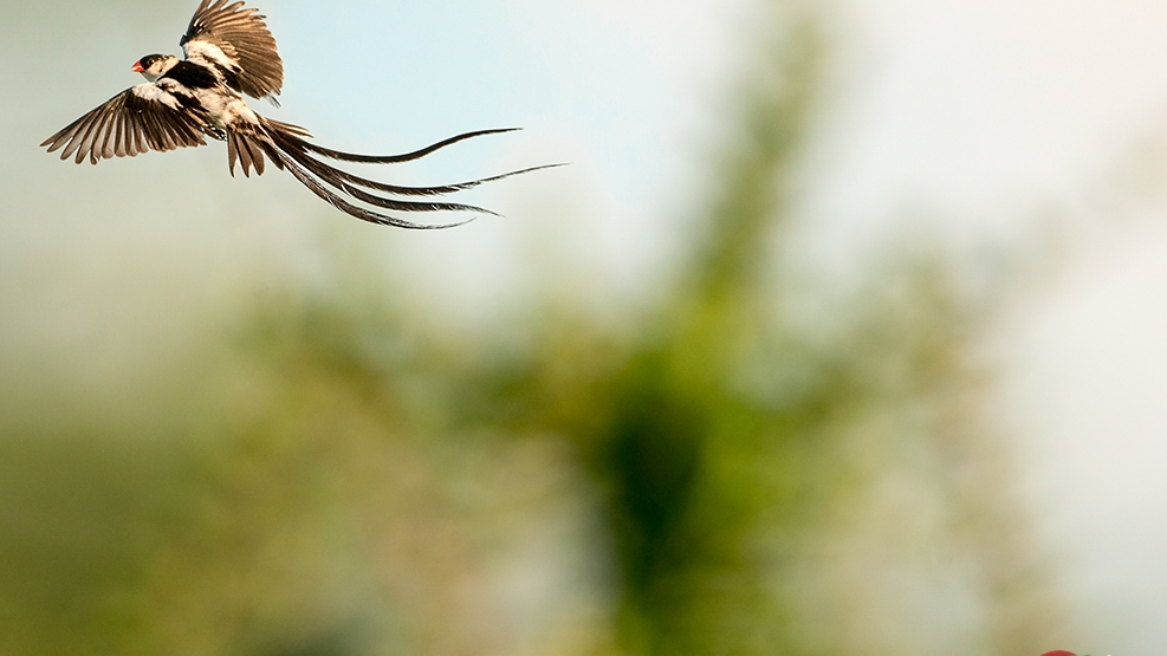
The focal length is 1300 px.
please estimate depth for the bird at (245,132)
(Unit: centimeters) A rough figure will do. 68 cm
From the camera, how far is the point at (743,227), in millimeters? 728 mm
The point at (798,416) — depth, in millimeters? 747 mm
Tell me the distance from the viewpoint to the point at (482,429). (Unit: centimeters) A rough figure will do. 79 cm
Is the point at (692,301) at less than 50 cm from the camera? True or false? false
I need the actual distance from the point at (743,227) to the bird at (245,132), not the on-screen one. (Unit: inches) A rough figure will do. 11 in
